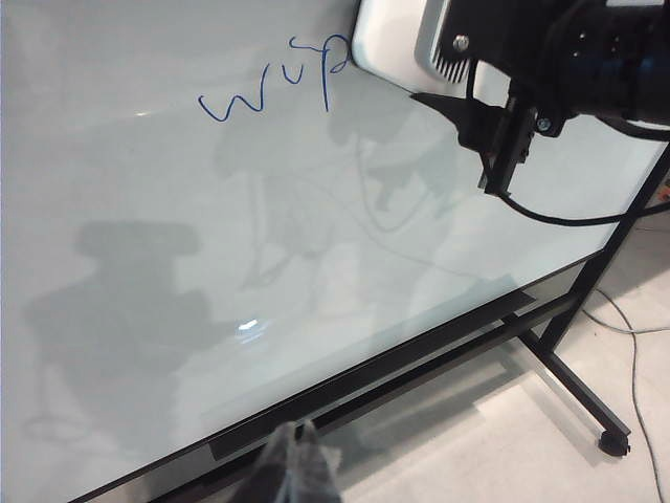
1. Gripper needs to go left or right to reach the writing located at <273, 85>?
Easy: left.
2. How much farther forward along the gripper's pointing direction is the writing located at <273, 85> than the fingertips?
About 0.304 m along the axis.
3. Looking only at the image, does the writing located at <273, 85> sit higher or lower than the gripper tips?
In the image, the writing located at <273, 85> appears higher than the gripper tips.
